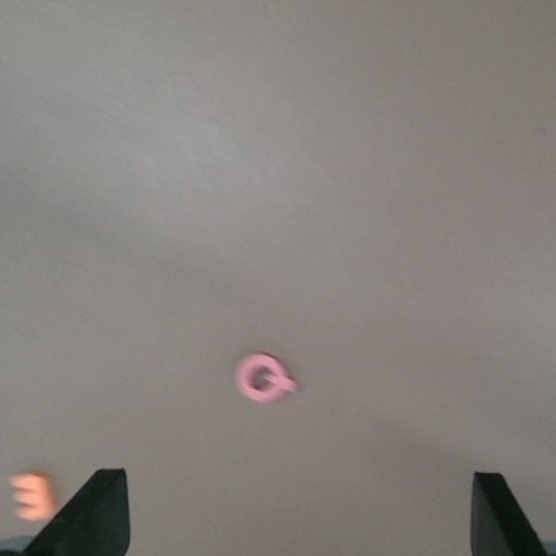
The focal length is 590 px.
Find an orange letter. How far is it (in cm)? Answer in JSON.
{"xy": [30, 494], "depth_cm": 42.5}
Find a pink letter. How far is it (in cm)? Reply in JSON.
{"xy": [264, 380], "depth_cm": 41.4}
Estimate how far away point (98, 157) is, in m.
0.419
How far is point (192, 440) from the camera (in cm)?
42.1
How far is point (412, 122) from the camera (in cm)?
40.2
